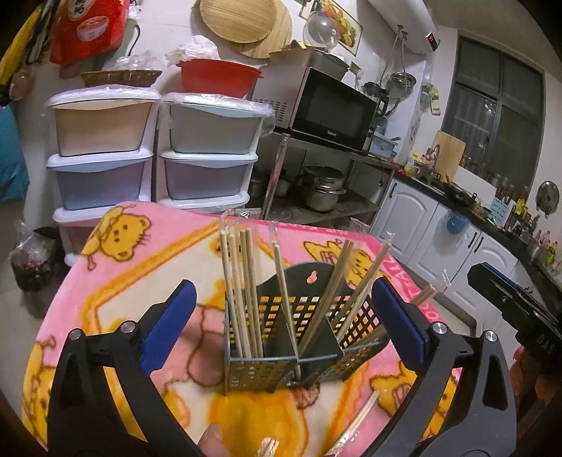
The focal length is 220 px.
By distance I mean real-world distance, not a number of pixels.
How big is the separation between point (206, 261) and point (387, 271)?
45.4cm

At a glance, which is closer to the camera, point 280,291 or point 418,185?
point 280,291

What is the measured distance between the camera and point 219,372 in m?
0.220

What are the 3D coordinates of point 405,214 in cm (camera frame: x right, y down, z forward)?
(97.2, -7.3, 148.7)

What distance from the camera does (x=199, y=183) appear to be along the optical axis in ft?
2.197

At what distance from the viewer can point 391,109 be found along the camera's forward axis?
1569mm

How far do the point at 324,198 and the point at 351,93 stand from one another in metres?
0.535

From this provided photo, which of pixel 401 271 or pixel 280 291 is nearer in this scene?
pixel 280 291

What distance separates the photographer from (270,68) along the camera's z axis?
785 millimetres

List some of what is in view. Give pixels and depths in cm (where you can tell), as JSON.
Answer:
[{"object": "pink bear blanket", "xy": [116, 281], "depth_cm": 28.1}, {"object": "dark green slotted utensil holder", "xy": [299, 337]}]

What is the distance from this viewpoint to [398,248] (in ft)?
5.156

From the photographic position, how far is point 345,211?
1284mm

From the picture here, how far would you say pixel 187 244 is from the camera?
426 millimetres

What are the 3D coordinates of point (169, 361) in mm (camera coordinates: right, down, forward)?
(-143, 176, 209)

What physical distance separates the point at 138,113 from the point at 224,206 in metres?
0.427

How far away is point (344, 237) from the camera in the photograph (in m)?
0.636

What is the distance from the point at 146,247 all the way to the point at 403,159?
215.5cm

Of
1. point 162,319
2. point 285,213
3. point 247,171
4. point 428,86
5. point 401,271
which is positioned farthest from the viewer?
point 428,86
